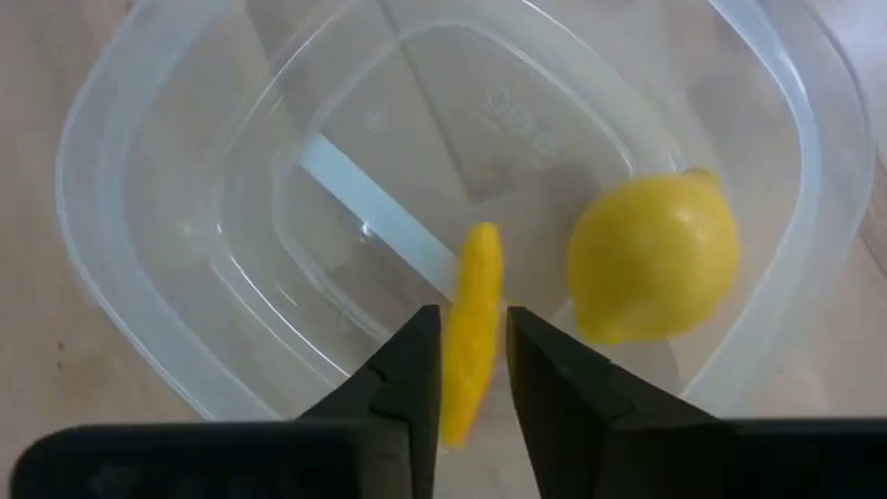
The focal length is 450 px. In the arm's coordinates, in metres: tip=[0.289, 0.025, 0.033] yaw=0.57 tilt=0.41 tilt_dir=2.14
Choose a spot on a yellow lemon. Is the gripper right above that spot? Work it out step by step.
Yellow lemon: pixel (654, 241)
Spot straight below the gripper: (479, 318)
Gap right in the image ≈ 0.043 m
Gap up in the image ≈ 0.020 m
Image right, in the arm's axes = (cos(yaw), sin(yaw)) = (cos(0.57), sin(0.57)) = (0.842, 0.540)
Image up, in the arm's axes = (-sin(yaw), cos(yaw)) = (-0.540, 0.842)
Move = gap right × image right + gap up × image up = 0.043 × (0.842, 0.540) + 0.020 × (-0.540, 0.842) = (0.025, 0.040) m
Goal = tip + move = (0.289, 0.025) + (0.025, 0.040) = (0.314, 0.065) m
Length of the move = √(0.025² + 0.040²) = 0.047 m
Lined up (within 0.02 m)? 0.047 ≥ 0.02, so no
